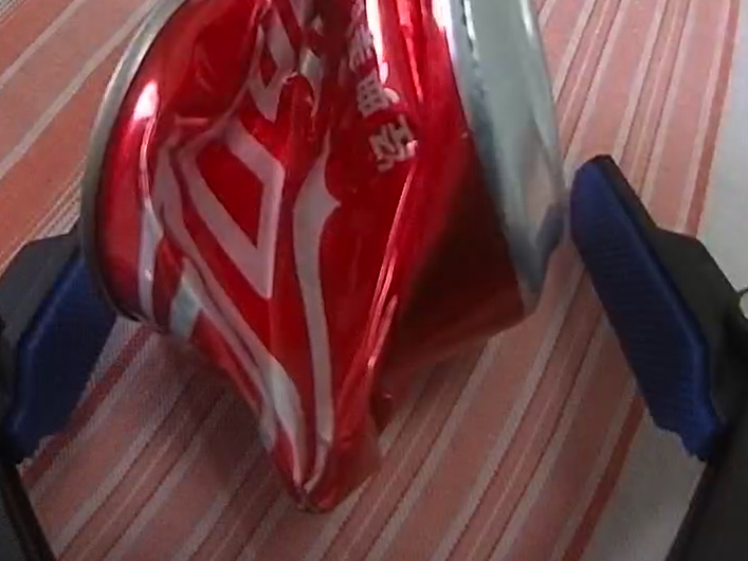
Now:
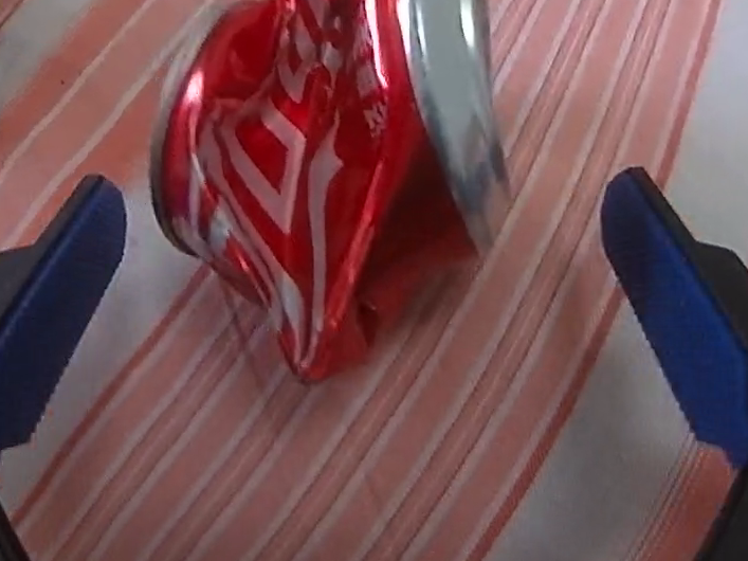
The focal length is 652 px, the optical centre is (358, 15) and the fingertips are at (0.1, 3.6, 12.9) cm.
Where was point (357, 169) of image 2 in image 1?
[361, 211]
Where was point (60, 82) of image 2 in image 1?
out of view
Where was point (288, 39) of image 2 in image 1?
[262, 40]
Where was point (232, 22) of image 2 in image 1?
[195, 13]
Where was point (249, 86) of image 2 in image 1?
[215, 96]
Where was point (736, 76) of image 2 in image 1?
out of view
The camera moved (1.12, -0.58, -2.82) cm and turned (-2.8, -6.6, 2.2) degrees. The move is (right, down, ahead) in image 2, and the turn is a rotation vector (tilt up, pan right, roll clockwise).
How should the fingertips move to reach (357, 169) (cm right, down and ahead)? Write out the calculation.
Same point in image 1: (361, 211)
Lens distortion: small
Corrected for the turn = (361, 211) rotated by (2.8, 6.6, -2.2) degrees = (443, 176)
Shift in x = 443 - 357 = 86 px
Pixels from centre = 443 - 358 = 85 px
Depth = (focal length × move right - pixels from centre × move ahead) / shift = (652 × 1.12 - 85 × (-2.82)) / 86 = (730.24 - (-239.7)) / 86 = 969.94 / 86 = 11.3 cm
Right of the camera = (x - centre x) × depth / focal length = (357 - 358) × 11.3 / 652 = 0.0 cm
Down from the camera = (y - centre y) × depth / focal length = (169 - 15) × 11.3 / 652 = 2.7 cm
Offset = (right, down, depth) - fingertips = (0.0, 2.7, 11.3) - (0.1, 3.6, 12.9) = (-0.1, -0.9, -1.6) cm
Between the fingers? maybe
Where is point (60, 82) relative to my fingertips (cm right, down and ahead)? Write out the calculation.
Same point in image 1: out of view, so can't triangulate
Depth by eye ≈ 17.2 cm
Right of the camera ≈ -8.5 cm
Down from the camera ≈ 1.9 cm
Offset = (right, down, depth) - fingertips = (-8.5, 1.9, 17.2) - (0.1, 3.6, 12.9) = (-8.6, -1.7, 4.3) cm
Between the fingers? no
